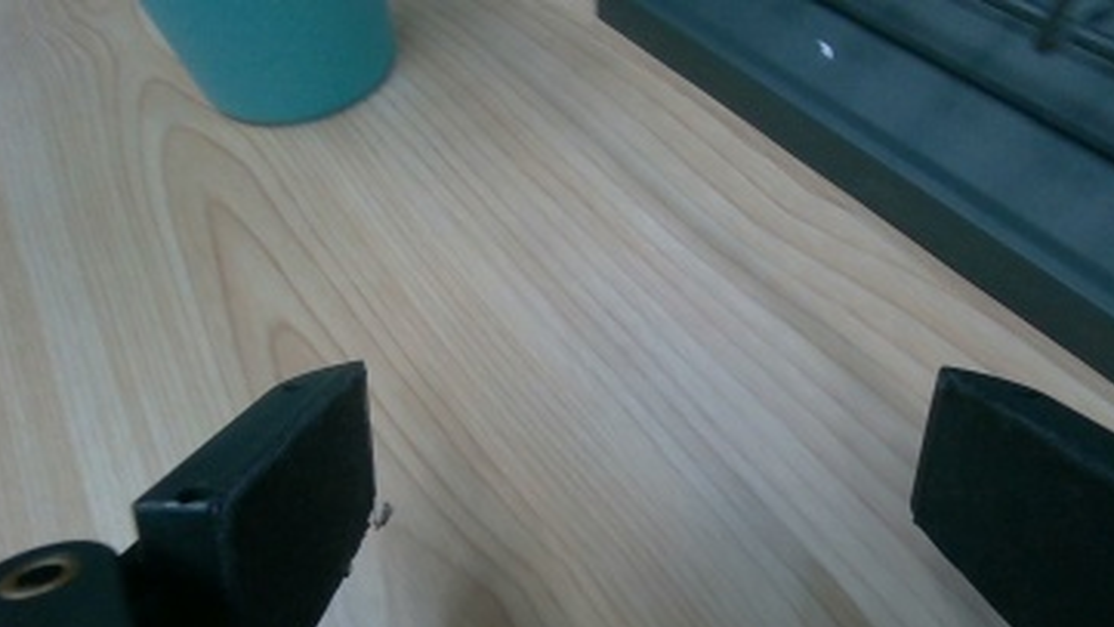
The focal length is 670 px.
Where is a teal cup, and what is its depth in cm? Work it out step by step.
Position in the image: (270, 54)
Opposite edges: (183, 63), (393, 63)
Span in pixels = 393 - 183 = 210 px
Physical span: about 5.6 cm
Distance from the camera = focal length * physical span / span in pixels = 670 * 5.6 / 210 = 17.9 cm
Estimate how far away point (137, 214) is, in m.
0.17
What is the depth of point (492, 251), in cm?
16.2
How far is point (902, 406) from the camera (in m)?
0.14
